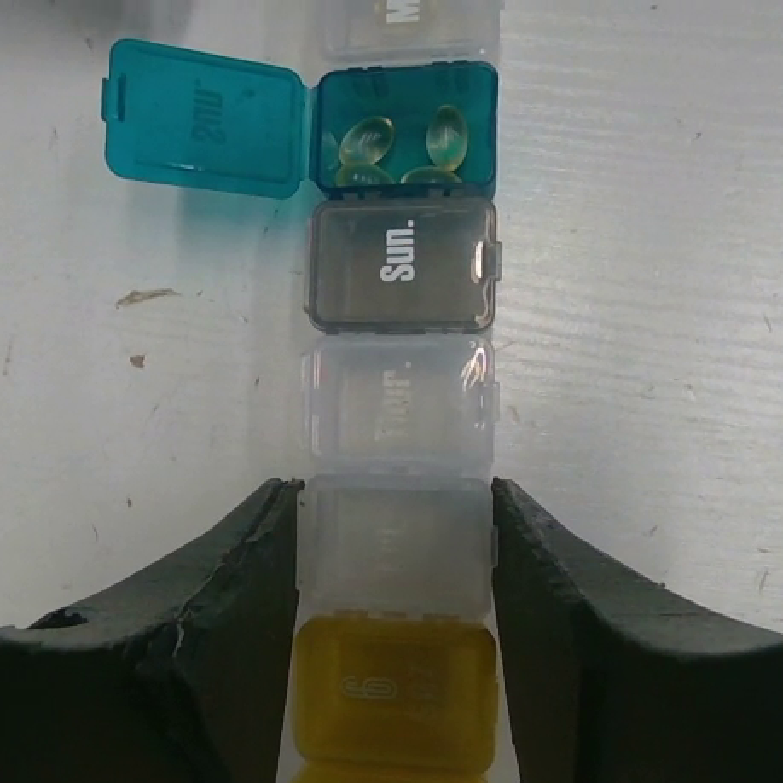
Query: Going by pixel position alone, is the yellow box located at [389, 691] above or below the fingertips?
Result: below
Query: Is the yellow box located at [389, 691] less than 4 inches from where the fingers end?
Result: yes
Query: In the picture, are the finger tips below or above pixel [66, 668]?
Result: above
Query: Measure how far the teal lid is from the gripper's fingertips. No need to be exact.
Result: about 4 inches
